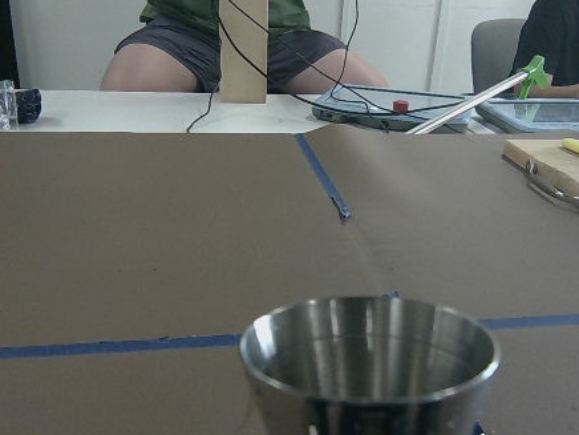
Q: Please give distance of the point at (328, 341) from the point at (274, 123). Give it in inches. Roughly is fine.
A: I get 39 in.
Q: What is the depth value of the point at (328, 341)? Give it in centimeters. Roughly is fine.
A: 18 cm, roughly.
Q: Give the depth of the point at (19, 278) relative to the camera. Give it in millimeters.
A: About 379 mm from the camera.
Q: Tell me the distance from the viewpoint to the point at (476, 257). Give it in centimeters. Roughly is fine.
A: Close to 43 cm.
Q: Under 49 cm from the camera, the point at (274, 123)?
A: no
